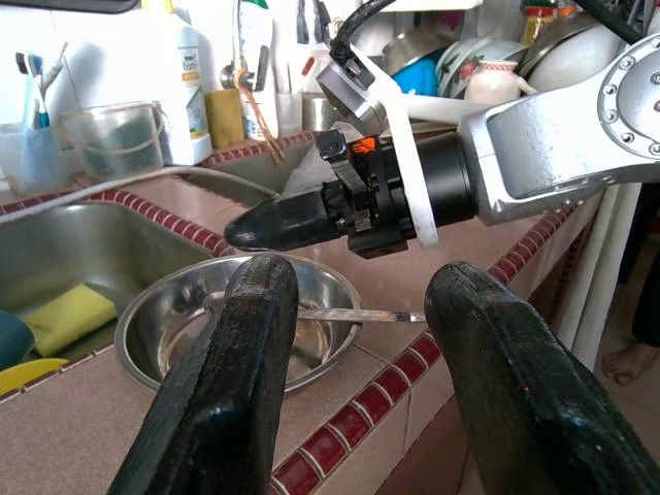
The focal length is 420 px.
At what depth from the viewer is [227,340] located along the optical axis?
65 millimetres

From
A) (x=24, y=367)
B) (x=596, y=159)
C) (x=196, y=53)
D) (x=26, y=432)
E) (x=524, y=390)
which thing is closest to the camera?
(x=524, y=390)

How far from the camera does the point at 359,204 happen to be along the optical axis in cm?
20.9

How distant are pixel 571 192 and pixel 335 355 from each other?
0.150 m

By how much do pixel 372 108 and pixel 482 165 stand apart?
0.062 meters

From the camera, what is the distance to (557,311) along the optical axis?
77.5cm

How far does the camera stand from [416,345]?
26.2 centimetres

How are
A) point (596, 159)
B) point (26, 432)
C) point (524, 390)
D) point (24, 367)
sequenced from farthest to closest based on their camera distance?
point (24, 367)
point (26, 432)
point (596, 159)
point (524, 390)

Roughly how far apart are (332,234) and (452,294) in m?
0.138

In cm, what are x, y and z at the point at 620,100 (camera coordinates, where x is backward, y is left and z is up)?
(-16.8, -11.8, 5.9)

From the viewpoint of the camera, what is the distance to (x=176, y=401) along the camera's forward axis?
0.191ft

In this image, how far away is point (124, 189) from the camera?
534 mm

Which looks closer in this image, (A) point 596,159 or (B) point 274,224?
(A) point 596,159

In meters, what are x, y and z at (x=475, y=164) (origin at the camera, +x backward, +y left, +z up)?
(-0.193, -0.067, 0.037)

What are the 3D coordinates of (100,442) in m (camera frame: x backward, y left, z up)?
(-0.201, 0.113, -0.097)

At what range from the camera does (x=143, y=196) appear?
0.508m

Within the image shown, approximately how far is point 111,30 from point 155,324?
49.0cm

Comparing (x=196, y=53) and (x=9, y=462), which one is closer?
(x=9, y=462)

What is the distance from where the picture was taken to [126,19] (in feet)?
1.890

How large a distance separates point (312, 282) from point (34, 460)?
181 mm

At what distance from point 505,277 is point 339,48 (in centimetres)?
23.3

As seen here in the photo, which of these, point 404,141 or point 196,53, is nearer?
point 404,141

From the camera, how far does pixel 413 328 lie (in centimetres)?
27.4
